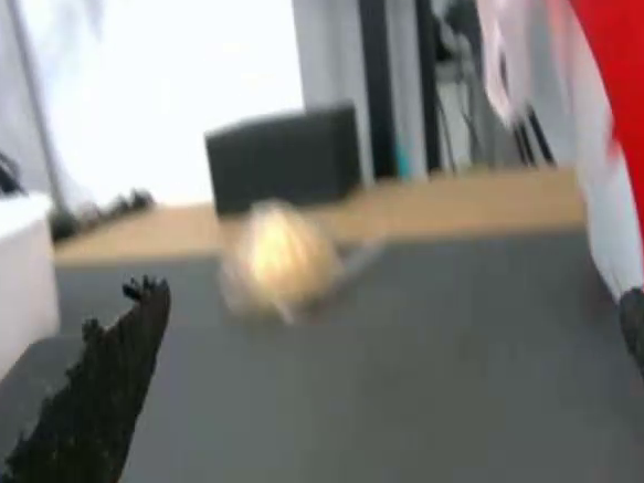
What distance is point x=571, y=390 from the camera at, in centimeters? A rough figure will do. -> Roughly 29 centimeters.
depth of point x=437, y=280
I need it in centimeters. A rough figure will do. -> The camera is 47 centimeters from point x=437, y=280.
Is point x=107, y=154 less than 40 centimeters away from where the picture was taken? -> no
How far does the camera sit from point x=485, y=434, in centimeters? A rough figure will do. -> Roughly 28 centimeters from the viewpoint.
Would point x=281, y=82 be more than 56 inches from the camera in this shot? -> no
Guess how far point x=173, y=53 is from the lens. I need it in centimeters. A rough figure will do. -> Roughly 95 centimeters.
